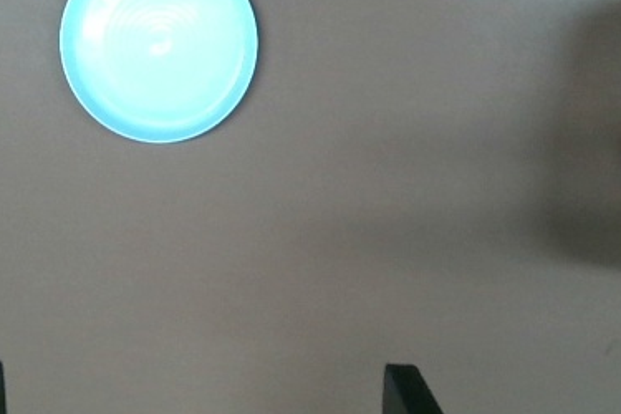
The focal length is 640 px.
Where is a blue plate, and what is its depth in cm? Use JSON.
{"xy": [159, 30], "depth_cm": 60.2}
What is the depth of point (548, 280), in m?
0.63
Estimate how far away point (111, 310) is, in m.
0.65
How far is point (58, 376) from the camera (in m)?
0.67
